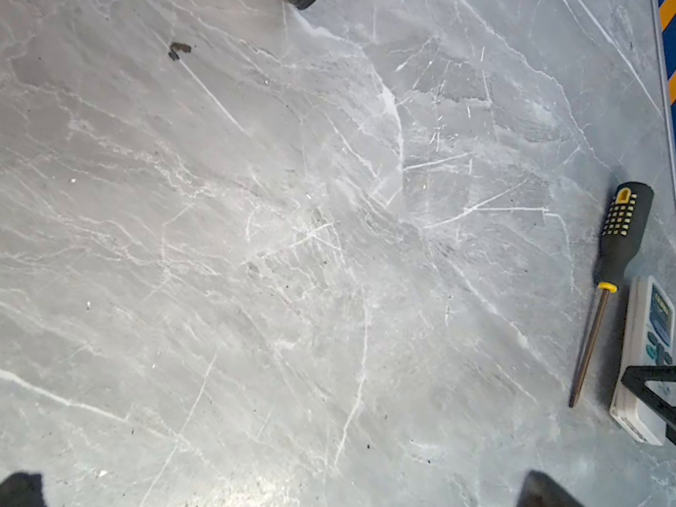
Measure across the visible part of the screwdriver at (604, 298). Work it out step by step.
Real size ≈ 18.4 cm
Edge pixels: (576, 404), (636, 182)
Size in pixels = √((636 − 576)² + (404 − 182)²) = 230 px
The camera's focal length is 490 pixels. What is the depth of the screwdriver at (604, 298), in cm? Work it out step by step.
Distance from the camera = focal length × real size ÷ size in pixels = 490 × 18.4 ÷ 230 = 39.2 cm
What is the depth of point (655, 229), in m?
0.480
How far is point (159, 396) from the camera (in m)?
0.233
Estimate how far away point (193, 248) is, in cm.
24.7
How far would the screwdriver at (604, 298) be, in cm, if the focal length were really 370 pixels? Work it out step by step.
Distance from the camera = focal length × real size ÷ size in pixels = 370 × 18.4 ÷ 230 = 29.6 cm
